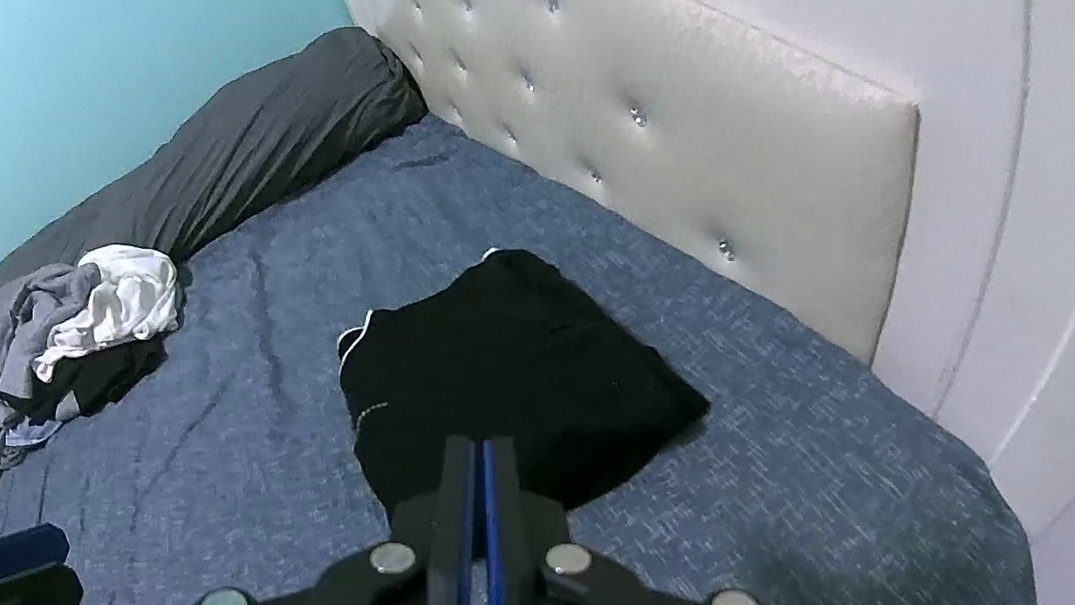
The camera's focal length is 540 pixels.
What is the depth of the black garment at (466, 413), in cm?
39.0
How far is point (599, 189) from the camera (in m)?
0.56
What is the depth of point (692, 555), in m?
0.28
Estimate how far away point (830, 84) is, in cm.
24.0
